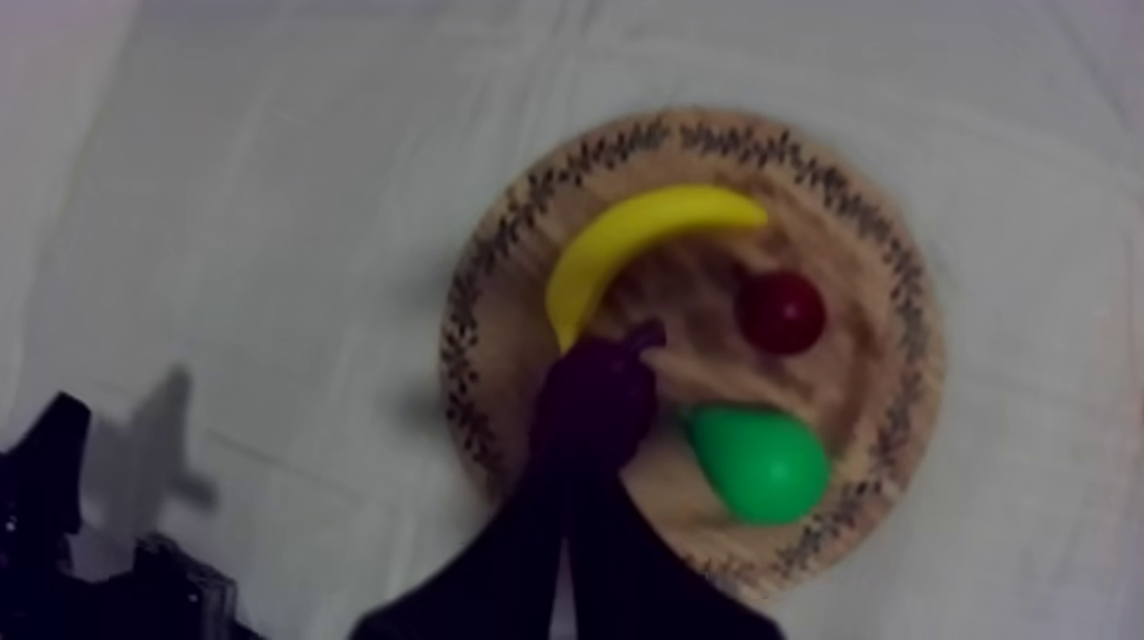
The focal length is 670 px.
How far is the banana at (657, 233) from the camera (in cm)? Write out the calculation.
Physical size ≈ 12.5 cm
Edges: (547, 305), (727, 189)
Size in the image = √((727 - 547)² + (305 - 189)²) = 214 px
Depth = focal length × physical size / size in the image = 670 × 12.5 / 214 = 39.1 cm
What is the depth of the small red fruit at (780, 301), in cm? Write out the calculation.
Physical size ≈ 4.5 cm
Edges: (780, 271), (780, 354)
Size in the image = 354 - 271 = 83 px
Depth = focal length × physical size / size in the image = 670 × 4.5 / 83 = 36.3 cm
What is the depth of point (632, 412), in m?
0.344
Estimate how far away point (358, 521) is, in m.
0.406
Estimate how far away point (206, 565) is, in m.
0.419
